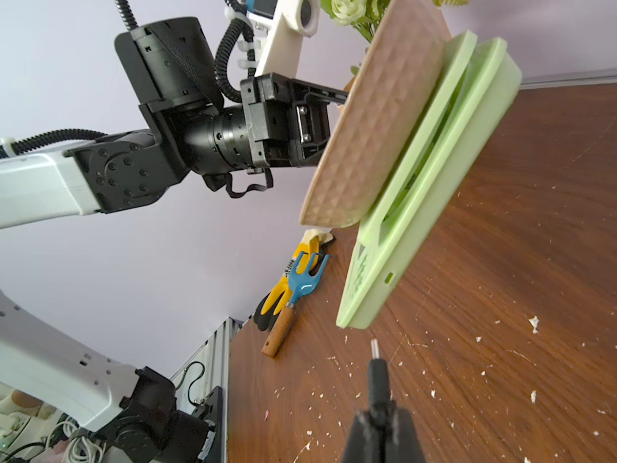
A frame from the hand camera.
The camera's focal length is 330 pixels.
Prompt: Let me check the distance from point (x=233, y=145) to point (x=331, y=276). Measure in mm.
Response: 312 millimeters

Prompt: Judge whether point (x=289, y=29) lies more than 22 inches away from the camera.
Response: nope

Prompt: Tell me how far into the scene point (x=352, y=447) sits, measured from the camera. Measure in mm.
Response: 77 millimeters

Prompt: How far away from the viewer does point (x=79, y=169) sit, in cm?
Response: 33.6 centimeters

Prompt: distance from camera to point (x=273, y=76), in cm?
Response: 26.9 centimeters

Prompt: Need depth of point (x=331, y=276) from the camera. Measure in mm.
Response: 574 millimeters

